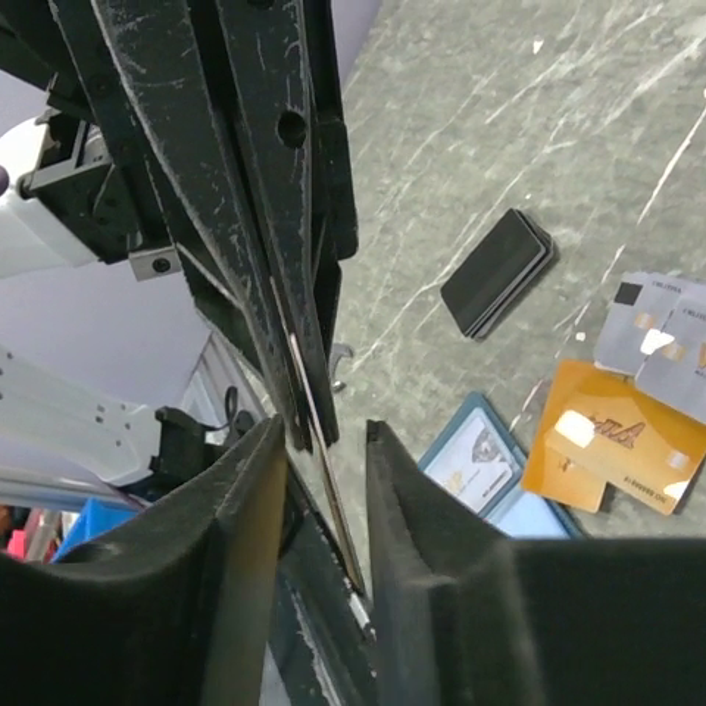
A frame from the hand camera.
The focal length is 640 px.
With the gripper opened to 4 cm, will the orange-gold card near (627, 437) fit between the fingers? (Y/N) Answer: N
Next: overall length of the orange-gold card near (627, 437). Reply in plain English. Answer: It's about 9 cm long.
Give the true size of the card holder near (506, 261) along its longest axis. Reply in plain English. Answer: About 9 cm.
